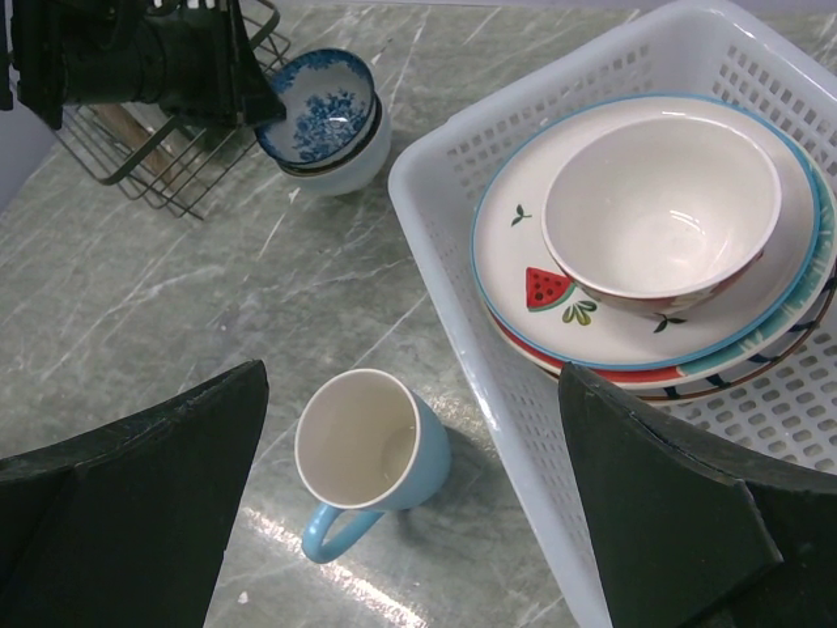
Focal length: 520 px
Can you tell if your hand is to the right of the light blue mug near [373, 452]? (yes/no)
Yes.
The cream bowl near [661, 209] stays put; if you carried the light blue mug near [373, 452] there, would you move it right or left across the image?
right
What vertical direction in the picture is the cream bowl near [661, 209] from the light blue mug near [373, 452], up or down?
up
